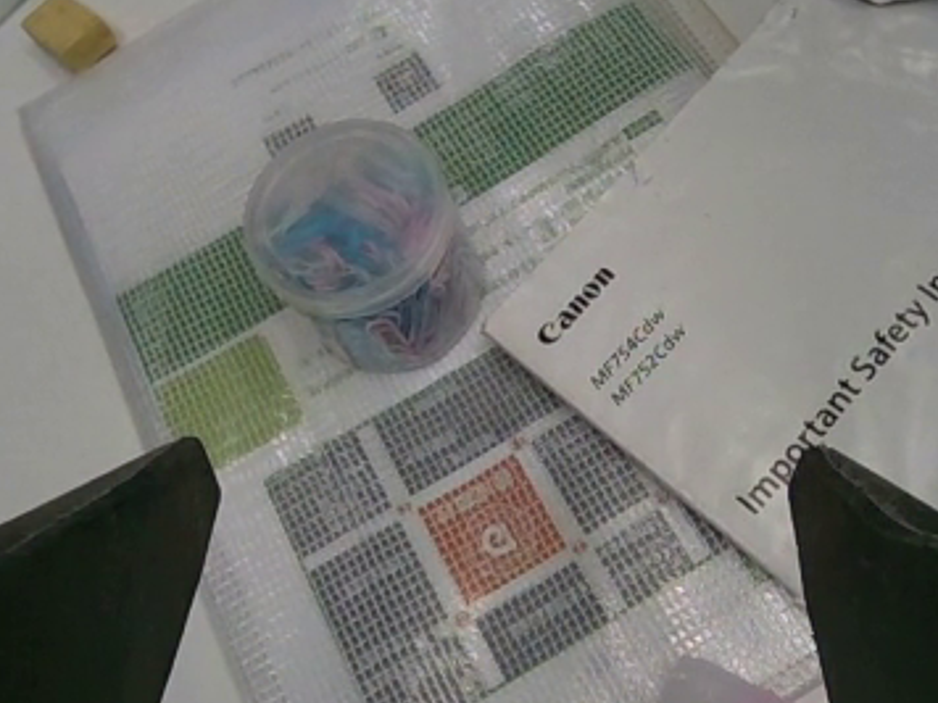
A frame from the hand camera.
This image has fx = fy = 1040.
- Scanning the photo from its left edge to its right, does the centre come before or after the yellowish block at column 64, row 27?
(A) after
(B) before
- A
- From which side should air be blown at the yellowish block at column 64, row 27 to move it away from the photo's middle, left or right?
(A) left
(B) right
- B
